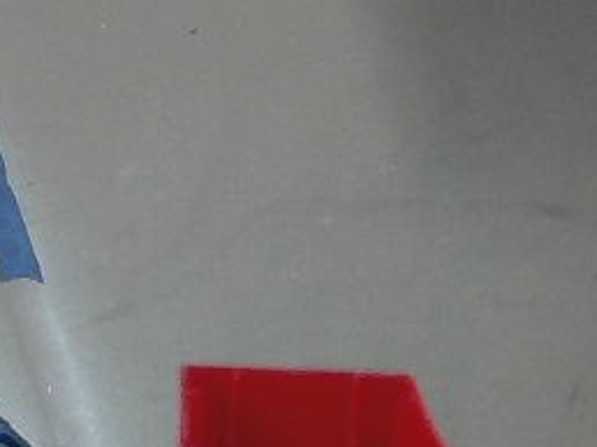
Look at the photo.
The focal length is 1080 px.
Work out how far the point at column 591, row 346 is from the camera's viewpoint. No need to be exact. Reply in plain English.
In this image, the depth of the point at column 591, row 346 is roughly 28 centimeters.
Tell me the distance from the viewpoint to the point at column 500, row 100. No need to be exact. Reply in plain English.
The point at column 500, row 100 is at a depth of 26 centimeters.
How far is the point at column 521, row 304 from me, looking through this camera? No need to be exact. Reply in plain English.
Relative to the camera, the point at column 521, row 304 sits at a depth of 27 centimeters.
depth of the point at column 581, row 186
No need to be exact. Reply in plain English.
The camera sees the point at column 581, row 186 at a depth of 27 centimeters.
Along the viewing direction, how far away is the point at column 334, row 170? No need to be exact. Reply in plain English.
The distance between the lens and the point at column 334, row 170 is 26 centimeters.
